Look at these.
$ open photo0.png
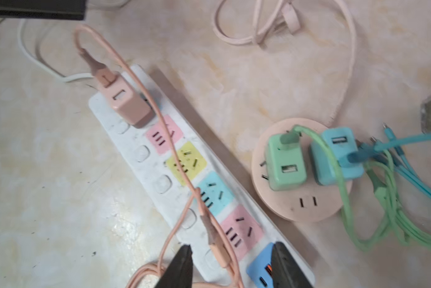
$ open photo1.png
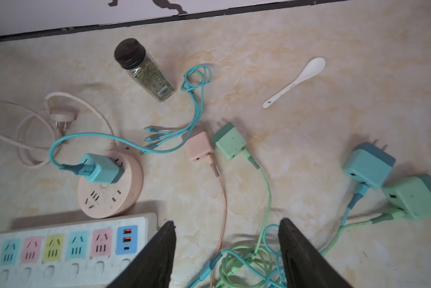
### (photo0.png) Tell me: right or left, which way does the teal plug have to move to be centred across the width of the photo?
Left.

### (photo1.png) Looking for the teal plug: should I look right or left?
Left.

